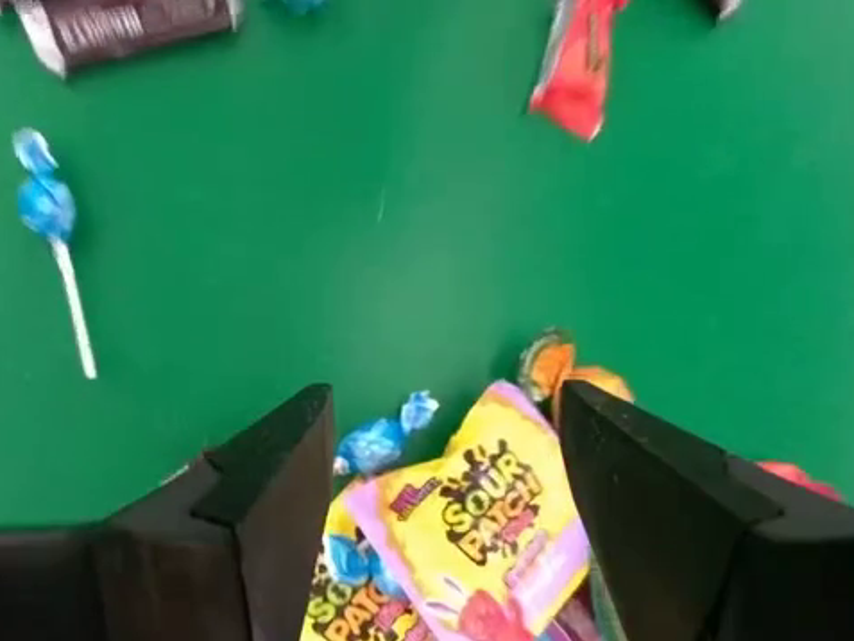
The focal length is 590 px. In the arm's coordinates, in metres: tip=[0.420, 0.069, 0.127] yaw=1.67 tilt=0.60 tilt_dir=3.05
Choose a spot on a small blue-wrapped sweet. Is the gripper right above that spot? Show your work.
Small blue-wrapped sweet: at (373, 446)
Spot straight below the gripper: (377, 439)
Error right in the picture ≈ -0.001 m
Error up in the picture ≈ -0.003 m
Picture right, in the arm's axes = (cos(yaw), sin(yaw)) = (cos(1.67), sin(1.67)) = (-0.099, 0.995)
Picture up, in the arm's axes = (-sin(yaw), cos(yaw)) = (-0.995, -0.099)
Move = error right × picture right + error up × picture up = -0.001 × (-0.099, 0.995) + (-0.003) × (-0.995, -0.099) = (0.003, -0.001) m
Goal = tip + move = (0.420, 0.069) + (0.003, -0.001) = (0.423, 0.068) m
Distance to move = √(0.003² + (-0.001)²) = 0.003 m
Lined up (within 0.02 m)? 0.003 < 0.02, so yes
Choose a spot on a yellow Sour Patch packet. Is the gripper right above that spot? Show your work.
Yellow Sour Patch packet: at (468, 520)
Spot straight below the gripper: (377, 439)
Error right in the picture ≈ 0.030 m
Error up in the picture ≈ -0.027 m
Picture right, in the arm's axes = (cos(yaw), sin(yaw)) = (cos(1.67), sin(1.67)) = (-0.099, 0.995)
Picture up, in the arm's axes = (-sin(yaw), cos(yaw)) = (-0.995, -0.099)
Move = error right × picture right + error up × picture up = 0.030 × (-0.099, 0.995) + (-0.027) × (-0.995, -0.099) = (0.024, 0.033) m
Goal = tip + move = (0.420, 0.069) + (0.024, 0.033) = (0.444, 0.102) m
Distance to move = √(0.024² + 0.033²) = 0.041 m
Lined up (within 0.02 m)? 0.041 ≥ 0.02, so no
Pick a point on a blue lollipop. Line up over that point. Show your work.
Blue lollipop: at (45, 205)
Spot straight below the gripper: (377, 439)
Error right in the picture ≈ -0.124 m
Error up in the picture ≈ 0.082 m
Picture right, in the arm's axes = (cos(yaw), sin(yaw)) = (cos(1.67), sin(1.67)) = (-0.099, 0.995)
Picture up, in the arm's axes = (-sin(yaw), cos(yaw)) = (-0.995, -0.099)
Move = error right × picture right + error up × picture up = -0.124 × (-0.099, 0.995) + 0.082 × (-0.995, -0.099) = (-0.069, -0.131) m
Goal = tip + move = (0.420, 0.069) + (-0.069, -0.131) = (0.351, -0.062) m
Distance to move = √((-0.069)² + (-0.131)²) = 0.148 m
Lined up before the move (within 0.02 m)? 0.148 ≥ 0.02, so no
